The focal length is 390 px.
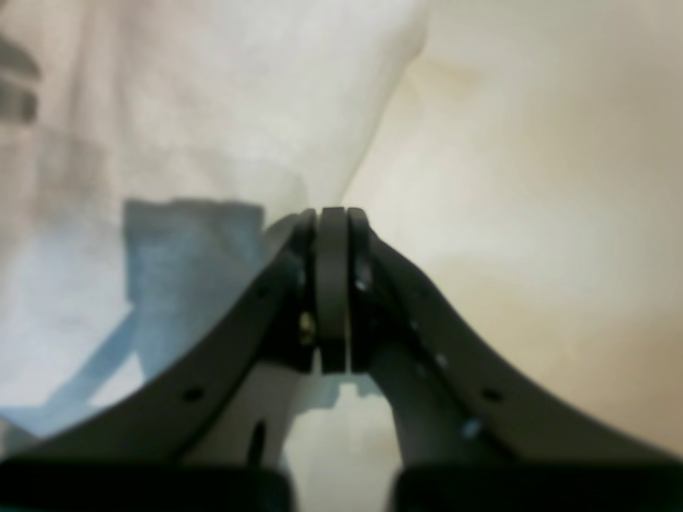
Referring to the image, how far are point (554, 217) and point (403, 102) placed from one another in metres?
0.093

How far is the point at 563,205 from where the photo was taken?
186 mm

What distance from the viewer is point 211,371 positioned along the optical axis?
6.4 cm

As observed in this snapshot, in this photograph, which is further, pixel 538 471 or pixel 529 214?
pixel 529 214

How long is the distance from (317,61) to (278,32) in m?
0.020

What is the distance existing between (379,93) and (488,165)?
61 mm

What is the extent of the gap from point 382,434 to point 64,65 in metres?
0.221

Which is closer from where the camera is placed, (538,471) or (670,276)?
(538,471)

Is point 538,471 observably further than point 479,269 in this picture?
No

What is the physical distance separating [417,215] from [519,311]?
0.235ft

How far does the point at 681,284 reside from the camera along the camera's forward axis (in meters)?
0.193

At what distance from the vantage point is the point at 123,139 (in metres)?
0.171

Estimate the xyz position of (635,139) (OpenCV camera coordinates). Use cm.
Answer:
(14.6, -5.8, 18.4)

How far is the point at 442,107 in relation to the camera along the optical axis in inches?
7.01

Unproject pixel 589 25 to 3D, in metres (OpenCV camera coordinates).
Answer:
(0.118, -0.110, 0.178)

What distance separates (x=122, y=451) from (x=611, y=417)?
238 millimetres

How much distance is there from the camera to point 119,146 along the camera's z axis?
17.2 cm

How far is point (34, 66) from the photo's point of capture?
0.569ft

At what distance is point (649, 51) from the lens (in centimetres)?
18.1

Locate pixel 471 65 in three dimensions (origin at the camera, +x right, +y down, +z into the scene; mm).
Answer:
(60, -88, 176)

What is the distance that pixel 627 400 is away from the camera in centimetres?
20.0
